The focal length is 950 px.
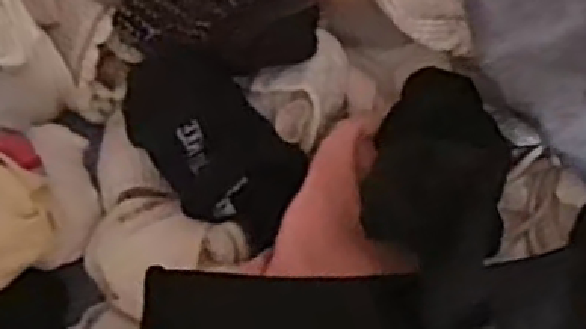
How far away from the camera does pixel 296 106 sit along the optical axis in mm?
502

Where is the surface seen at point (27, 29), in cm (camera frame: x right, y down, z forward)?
(-12.4, -6.4, 46.4)

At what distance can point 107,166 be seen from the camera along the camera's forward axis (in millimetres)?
515

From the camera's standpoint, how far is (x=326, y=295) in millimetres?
432

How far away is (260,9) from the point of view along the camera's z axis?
0.493 m

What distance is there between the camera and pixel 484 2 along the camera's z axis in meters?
0.472

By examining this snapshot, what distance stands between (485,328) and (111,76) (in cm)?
24.5

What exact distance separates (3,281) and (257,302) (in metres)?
0.124

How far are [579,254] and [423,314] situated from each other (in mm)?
96

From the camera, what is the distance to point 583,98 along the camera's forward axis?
1.518ft

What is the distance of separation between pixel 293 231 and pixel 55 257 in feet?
0.412

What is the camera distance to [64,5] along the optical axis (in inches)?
20.39

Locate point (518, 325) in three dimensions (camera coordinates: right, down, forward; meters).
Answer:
(0.112, 0.080, 0.462)

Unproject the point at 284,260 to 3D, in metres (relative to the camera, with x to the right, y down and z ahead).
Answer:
(-0.003, 0.043, 0.433)

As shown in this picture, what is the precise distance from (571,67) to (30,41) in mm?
261

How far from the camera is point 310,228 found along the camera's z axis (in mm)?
448

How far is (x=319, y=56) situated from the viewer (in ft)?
1.672

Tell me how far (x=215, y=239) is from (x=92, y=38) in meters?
0.131
